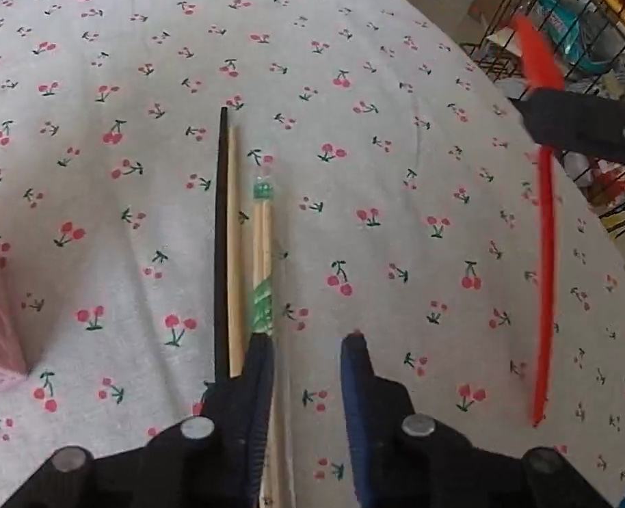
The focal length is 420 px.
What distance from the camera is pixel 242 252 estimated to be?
19.9 centimetres

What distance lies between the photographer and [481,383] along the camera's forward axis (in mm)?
196

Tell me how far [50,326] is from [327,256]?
13.9cm

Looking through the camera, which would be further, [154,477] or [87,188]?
[87,188]

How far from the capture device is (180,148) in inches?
8.50

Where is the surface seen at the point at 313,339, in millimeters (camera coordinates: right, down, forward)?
(1, 39, 191)

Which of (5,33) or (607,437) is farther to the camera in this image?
(5,33)

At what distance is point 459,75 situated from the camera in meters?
0.295

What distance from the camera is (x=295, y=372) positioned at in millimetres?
183

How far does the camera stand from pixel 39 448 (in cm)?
14.1

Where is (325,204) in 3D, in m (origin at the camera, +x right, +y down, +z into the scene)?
(0.007, -0.026, 0.222)

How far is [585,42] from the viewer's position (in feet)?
1.037

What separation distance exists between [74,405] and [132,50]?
8.59 inches

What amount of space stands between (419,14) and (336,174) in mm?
213

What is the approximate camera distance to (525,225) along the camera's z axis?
0.247 metres

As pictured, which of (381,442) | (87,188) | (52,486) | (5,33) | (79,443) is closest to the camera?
(52,486)

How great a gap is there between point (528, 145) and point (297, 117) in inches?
6.91

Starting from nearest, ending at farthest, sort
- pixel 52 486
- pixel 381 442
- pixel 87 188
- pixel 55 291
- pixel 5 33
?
pixel 52 486, pixel 381 442, pixel 55 291, pixel 87 188, pixel 5 33

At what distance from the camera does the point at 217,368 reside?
6.87 inches

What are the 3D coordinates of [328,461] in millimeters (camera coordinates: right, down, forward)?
(7, 91, 169)

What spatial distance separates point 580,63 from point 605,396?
32.5cm

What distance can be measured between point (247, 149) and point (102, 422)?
6.24 inches
